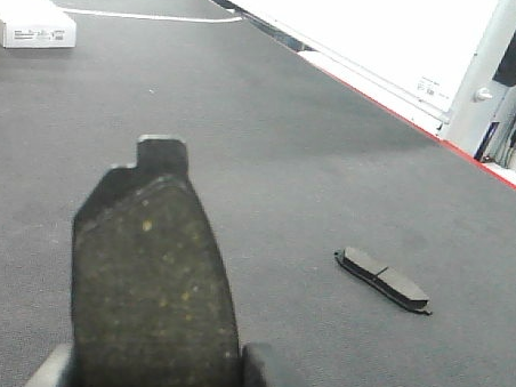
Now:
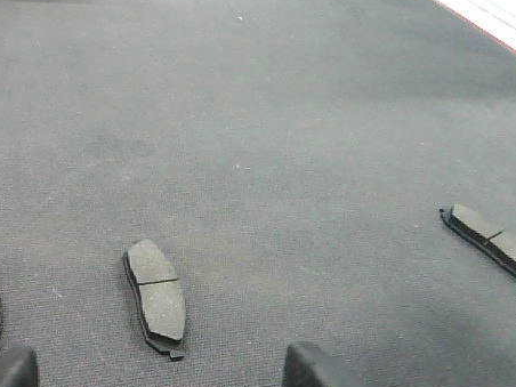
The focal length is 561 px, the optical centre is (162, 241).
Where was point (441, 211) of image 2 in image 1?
[335, 254]
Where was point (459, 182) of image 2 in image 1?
[349, 227]
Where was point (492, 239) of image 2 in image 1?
[379, 275]
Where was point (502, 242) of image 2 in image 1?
[388, 277]
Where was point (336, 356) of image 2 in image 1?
out of view
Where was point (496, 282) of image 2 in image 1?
[384, 312]
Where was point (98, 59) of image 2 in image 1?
[21, 133]
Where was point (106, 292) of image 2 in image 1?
[41, 349]
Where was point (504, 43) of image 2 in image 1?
[382, 105]
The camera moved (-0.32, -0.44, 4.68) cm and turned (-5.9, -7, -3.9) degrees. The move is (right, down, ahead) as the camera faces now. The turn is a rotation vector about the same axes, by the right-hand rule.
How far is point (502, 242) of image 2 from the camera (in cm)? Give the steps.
Match in image 1: (388, 277)
Lens distortion: small
Corrected for the turn = (388, 277) rotated by (5.9, 7, 3.9) degrees = (470, 238)
Shift in x = 470 − 502 = -32 px
Pixels from centre = 470 − 162 = 308 px
Depth = (focal length × move right − pixels from centre × move ahead) / shift = (561 × (-0.32) − 308 × 4.68) / (-32) = (-179.52 − 1441.44) / (-32) = -1620.96 / (-32) = 50.7 cm
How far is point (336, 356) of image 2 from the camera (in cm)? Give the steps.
Match in image 1: out of view, so can't triangulate
Depth by eye ≈ 40.8 cm
